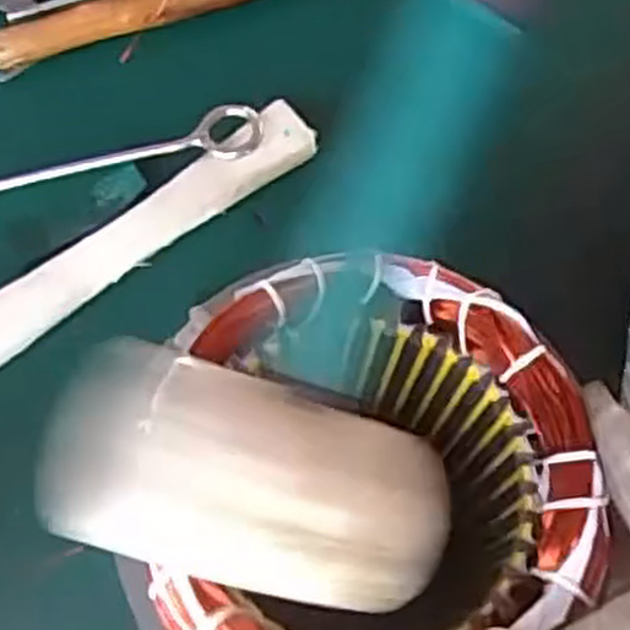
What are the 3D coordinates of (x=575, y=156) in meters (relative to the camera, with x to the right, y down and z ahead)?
(0.139, -0.085, 0.494)

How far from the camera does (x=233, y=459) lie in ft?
0.684

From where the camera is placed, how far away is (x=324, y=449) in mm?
221

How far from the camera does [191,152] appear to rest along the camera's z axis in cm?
47.2

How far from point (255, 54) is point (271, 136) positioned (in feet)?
0.214

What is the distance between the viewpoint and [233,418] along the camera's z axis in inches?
8.37

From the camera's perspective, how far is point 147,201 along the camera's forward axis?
0.465m

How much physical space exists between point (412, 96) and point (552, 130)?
0.077 meters

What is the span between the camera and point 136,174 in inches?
18.65

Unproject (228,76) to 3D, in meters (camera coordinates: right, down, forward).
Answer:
(-0.048, -0.132, 0.506)

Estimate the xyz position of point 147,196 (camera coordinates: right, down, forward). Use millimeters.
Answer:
(-86, -61, 471)

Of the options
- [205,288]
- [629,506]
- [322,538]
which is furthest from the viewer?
[205,288]

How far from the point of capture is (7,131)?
496 millimetres

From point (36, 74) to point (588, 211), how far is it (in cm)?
31.2

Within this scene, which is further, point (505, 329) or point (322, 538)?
point (505, 329)

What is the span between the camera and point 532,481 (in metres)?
0.302

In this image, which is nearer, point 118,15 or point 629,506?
point 629,506

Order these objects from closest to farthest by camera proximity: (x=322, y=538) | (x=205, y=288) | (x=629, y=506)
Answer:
(x=322, y=538), (x=629, y=506), (x=205, y=288)

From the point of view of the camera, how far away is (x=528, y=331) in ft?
0.940

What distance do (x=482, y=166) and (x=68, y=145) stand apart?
222 mm

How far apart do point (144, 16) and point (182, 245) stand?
0.455 ft

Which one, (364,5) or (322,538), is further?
(364,5)
